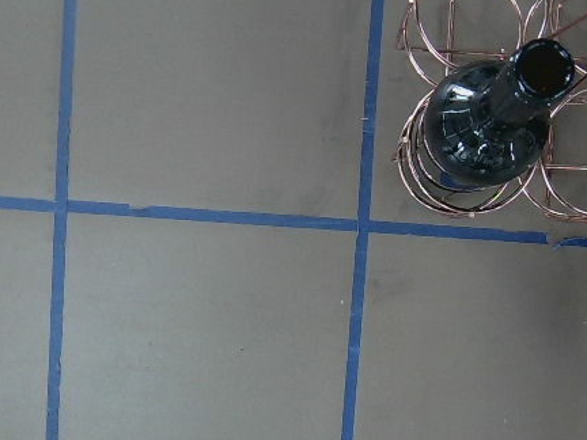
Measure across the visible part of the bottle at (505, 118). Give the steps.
Actual span ≈ 6.4 cm
Edge pixels: (484, 61), (524, 169)
Span in pixels = sqrt((524 - 484)^2 + (169 - 61)^2) = 115 px
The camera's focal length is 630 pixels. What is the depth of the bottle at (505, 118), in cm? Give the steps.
Distance = focal length * actual span / span in pixels = 630 * 6.4 / 115 = 35.1 cm
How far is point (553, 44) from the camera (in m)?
0.26
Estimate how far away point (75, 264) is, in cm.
51.1
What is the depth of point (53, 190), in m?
0.51
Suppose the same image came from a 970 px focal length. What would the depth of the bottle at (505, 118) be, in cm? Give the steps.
Distance = focal length * actual span / span in pixels = 970 * 6.4 / 115 = 54.0 cm
